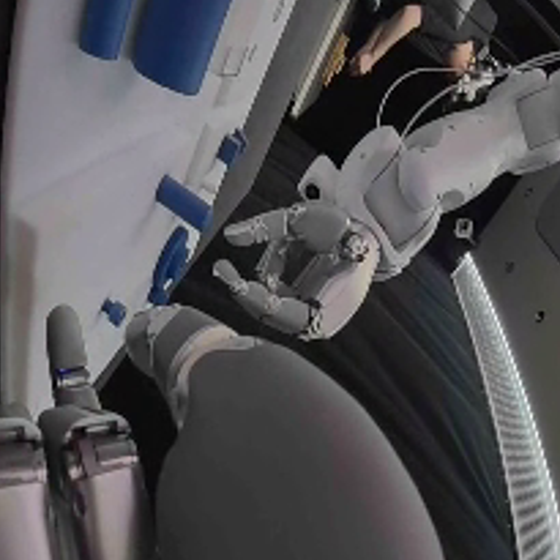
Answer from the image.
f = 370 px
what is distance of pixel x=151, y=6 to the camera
about 134 mm

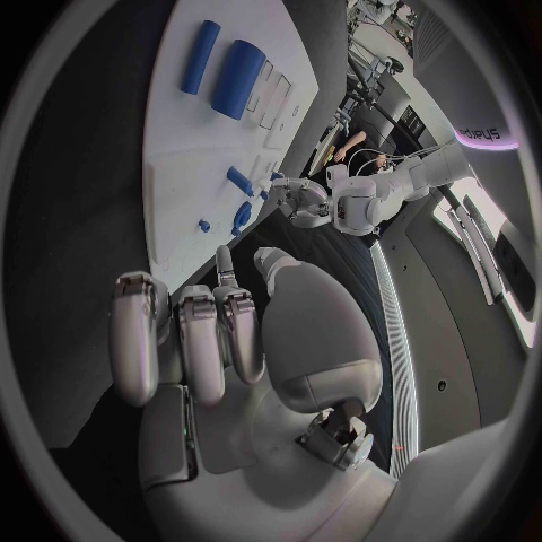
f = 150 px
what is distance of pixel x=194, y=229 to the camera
about 203 mm

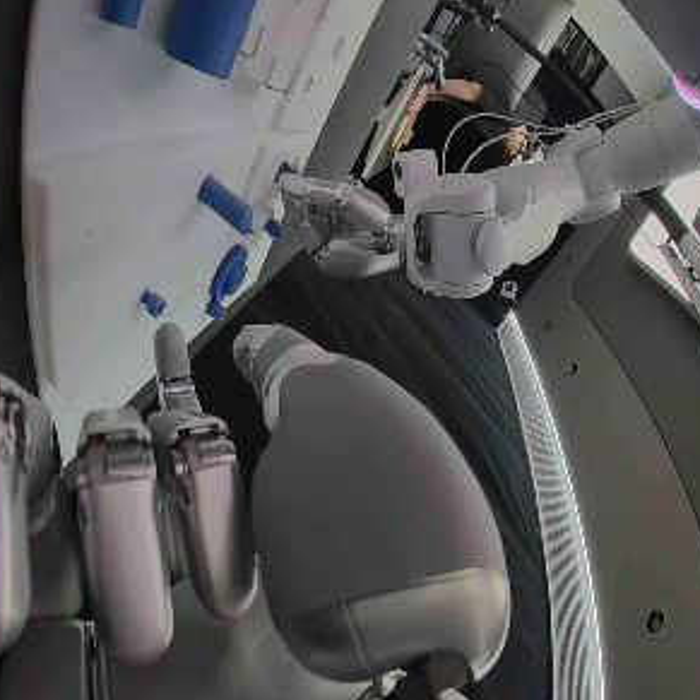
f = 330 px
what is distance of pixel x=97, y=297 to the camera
about 136 mm

